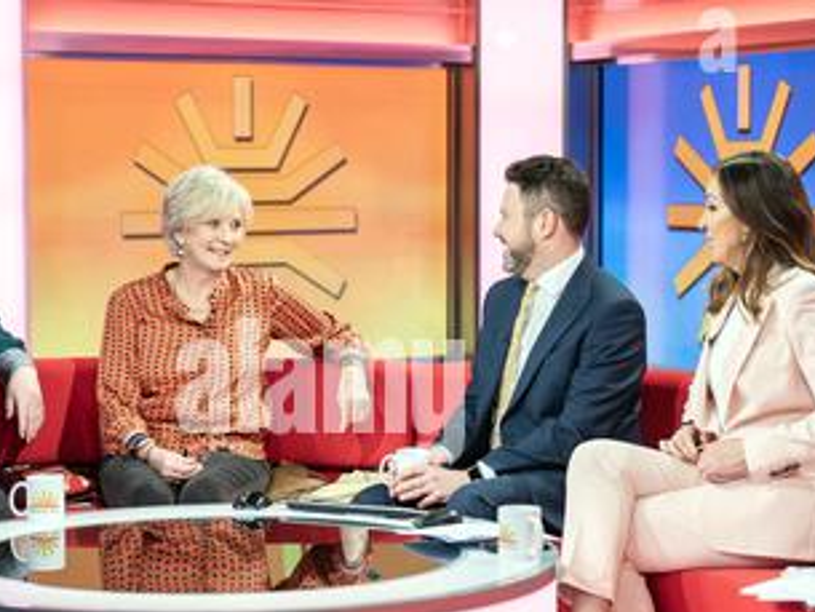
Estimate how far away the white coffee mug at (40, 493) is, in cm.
371.9
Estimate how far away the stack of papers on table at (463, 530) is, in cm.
344.9
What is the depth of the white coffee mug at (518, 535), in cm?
311.9
